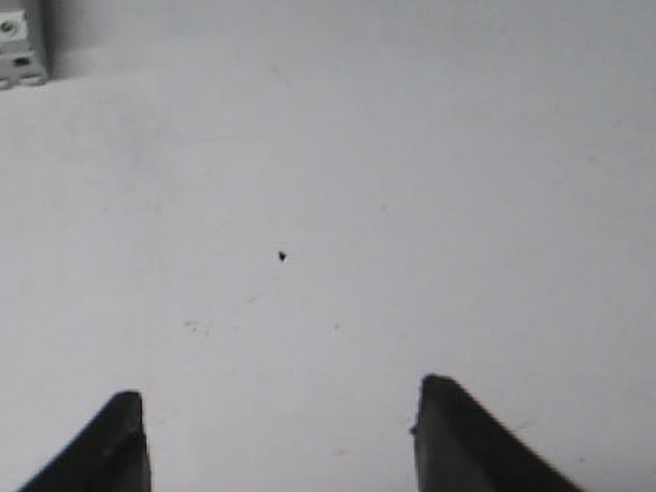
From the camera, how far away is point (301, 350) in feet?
1.221

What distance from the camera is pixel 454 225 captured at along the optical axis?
15.87 inches

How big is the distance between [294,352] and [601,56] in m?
0.248

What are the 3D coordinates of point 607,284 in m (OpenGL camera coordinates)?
(0.141, -0.019, -0.399)

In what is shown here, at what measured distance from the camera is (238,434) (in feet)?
1.167

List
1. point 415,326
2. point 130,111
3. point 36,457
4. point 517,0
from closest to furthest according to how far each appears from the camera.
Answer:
point 36,457 → point 415,326 → point 130,111 → point 517,0

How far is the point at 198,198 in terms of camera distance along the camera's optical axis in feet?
1.297

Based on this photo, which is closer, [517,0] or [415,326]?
[415,326]

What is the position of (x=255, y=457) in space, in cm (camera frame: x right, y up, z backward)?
(-3.4, -9.8, -35.3)

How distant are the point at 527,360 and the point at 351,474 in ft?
0.338

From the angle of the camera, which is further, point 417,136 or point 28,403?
point 417,136

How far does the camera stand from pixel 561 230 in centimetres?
40.7

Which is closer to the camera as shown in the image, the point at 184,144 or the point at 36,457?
the point at 36,457

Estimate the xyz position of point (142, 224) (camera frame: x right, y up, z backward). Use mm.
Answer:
(-96, 11, -388)

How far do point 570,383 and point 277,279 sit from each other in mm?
150

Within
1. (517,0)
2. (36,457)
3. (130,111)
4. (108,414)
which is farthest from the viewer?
(517,0)

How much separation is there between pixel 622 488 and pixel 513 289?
0.103 meters

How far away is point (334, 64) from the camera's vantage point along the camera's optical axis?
0.431 meters

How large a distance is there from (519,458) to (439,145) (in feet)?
1.114

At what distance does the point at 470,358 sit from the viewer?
0.379 m

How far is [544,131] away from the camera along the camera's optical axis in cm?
42.7

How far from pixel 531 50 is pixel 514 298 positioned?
0.494 ft

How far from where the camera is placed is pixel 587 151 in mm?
425
